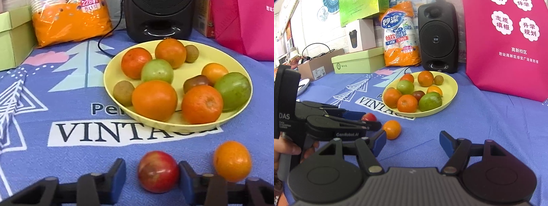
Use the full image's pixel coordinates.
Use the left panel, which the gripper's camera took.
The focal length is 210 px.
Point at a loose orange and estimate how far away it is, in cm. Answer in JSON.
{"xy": [232, 161], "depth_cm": 14.7}
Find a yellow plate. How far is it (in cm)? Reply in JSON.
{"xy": [204, 54], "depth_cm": 30.9}
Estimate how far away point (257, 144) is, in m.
0.189
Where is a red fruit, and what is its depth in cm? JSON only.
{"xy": [158, 171], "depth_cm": 13.6}
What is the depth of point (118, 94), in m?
0.218
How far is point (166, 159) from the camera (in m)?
0.142
